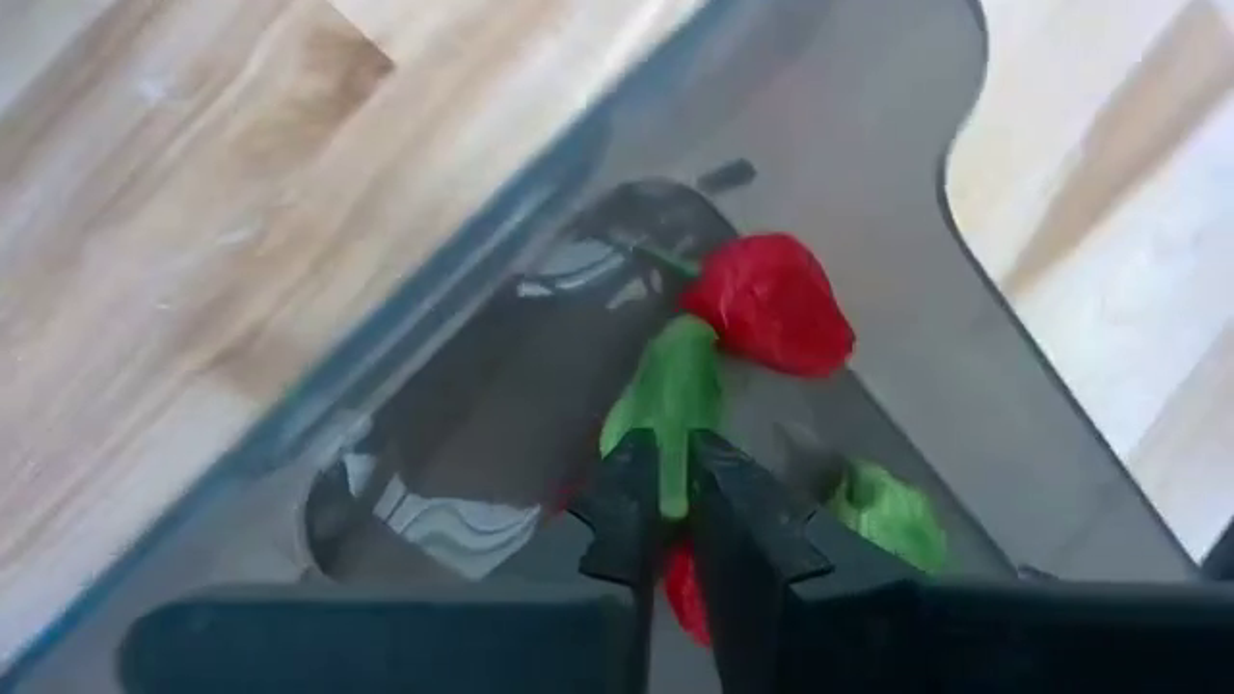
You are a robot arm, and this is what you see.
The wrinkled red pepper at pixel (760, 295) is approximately 2.7 cm in width.
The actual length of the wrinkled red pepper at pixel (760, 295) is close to 3.7 cm.
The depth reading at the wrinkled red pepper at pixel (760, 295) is 13.0 cm.
